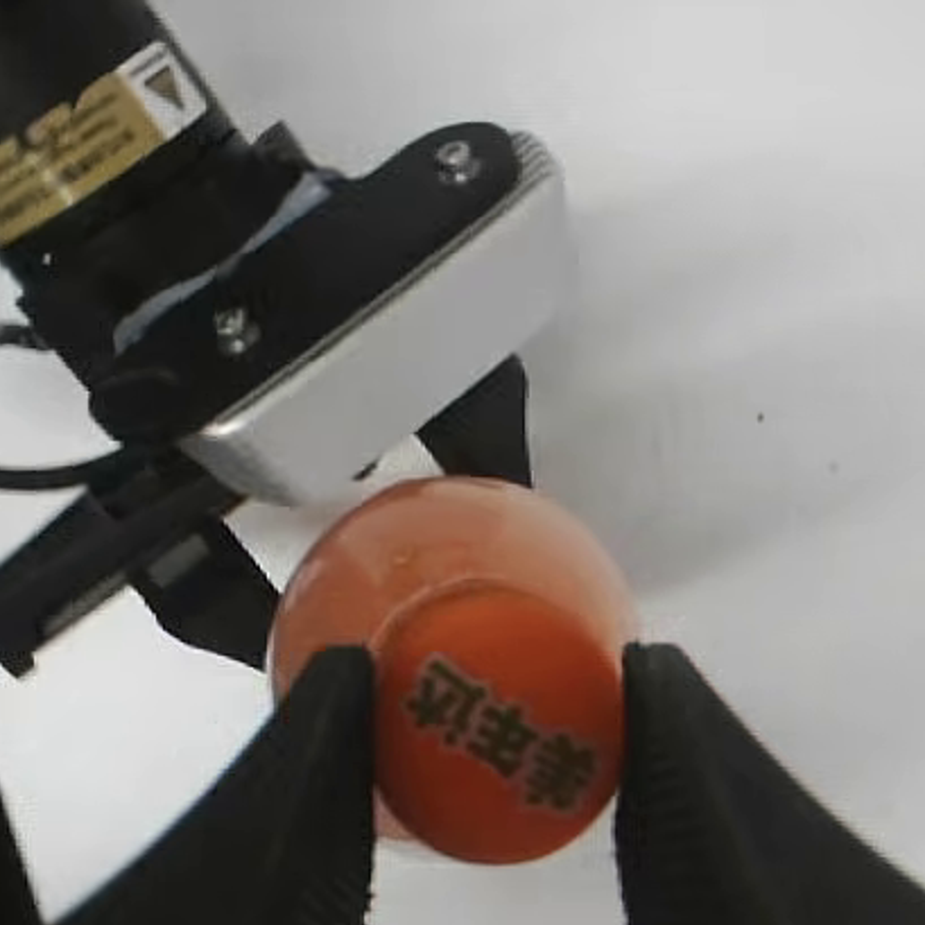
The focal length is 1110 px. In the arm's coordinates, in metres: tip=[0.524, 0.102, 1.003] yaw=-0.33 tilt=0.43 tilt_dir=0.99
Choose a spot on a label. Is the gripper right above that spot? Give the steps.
Label: pixel (132, 111)
Where the gripper would land: (501, 734)
Offset right in the picture ≈ -0.055 m
Offset up in the picture ≈ 0.095 m
Picture right, in the arm's axes = (cos(yaw), sin(yaw)) = (cos(-0.33), sin(-0.33)) = (0.946, -0.324)
Picture up, in the arm's axes = (-sin(yaw), cos(yaw)) = (0.324, 0.946)
Move = offset right · picture right + offset up · picture up = -0.055 · (0.946, -0.324) + 0.095 · (0.324, 0.946) = (-0.021, 0.108) m
Target = tip + move = (0.524, 0.102) + (-0.021, 0.108) = (0.503, 0.210) m
Length of the move = √((-0.021)² + 0.108²) = 0.110 m
Lined up (within 0.02 m)? 0.110 ≥ 0.02, so no
